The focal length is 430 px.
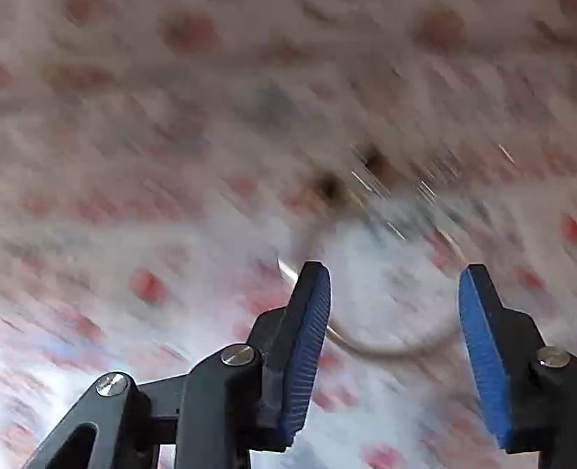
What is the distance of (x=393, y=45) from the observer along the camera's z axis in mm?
210

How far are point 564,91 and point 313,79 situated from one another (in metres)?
0.137

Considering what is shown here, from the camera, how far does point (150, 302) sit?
0.164m

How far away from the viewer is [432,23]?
19.6 cm

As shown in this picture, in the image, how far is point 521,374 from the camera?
71mm

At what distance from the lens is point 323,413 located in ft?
0.458

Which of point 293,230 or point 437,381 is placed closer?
point 437,381

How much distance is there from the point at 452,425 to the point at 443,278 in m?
0.056

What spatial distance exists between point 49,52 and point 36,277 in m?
0.120

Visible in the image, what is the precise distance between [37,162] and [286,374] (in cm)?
19.9

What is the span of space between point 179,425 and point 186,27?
18.9cm

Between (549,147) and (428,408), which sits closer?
(428,408)

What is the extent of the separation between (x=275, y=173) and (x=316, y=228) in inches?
1.28

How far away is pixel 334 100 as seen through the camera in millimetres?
200

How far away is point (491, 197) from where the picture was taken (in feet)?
0.540

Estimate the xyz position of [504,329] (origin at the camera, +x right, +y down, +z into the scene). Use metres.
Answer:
(0.045, 0.022, 0.083)

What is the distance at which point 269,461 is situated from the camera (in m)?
0.134

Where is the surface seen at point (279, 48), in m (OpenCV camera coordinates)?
(-0.008, -0.097, 0.213)

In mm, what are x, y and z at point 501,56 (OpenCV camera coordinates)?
(114, -97, 199)

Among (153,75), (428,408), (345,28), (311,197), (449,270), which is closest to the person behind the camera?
(428,408)

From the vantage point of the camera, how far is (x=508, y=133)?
178mm

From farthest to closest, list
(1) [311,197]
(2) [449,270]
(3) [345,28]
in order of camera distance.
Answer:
(3) [345,28] > (1) [311,197] > (2) [449,270]

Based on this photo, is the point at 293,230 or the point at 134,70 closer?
the point at 293,230
